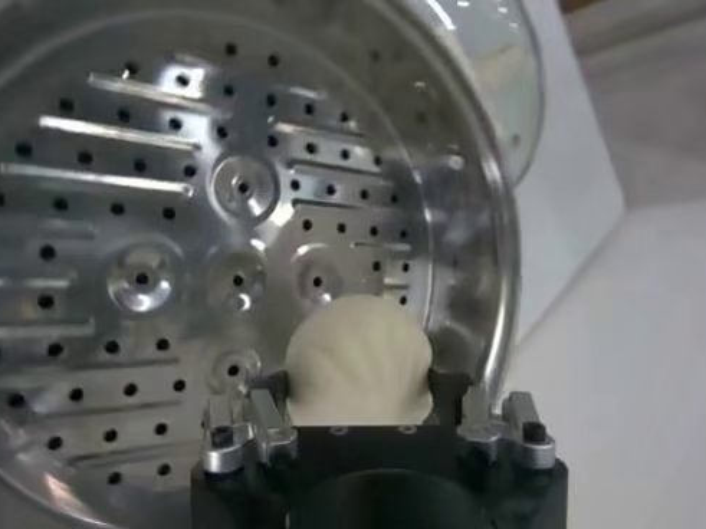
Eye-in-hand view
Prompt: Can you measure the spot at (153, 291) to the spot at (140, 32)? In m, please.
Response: Around 0.126 metres.

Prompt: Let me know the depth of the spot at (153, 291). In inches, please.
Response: Around 9.5 inches.

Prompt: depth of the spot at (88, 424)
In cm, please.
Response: Around 22.6 centimetres.

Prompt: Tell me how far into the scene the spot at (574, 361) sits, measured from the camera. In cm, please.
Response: Around 58.4 centimetres.

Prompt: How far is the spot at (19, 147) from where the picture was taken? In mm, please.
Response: Around 206 millimetres.

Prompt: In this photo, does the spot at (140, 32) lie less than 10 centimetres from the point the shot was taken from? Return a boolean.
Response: False

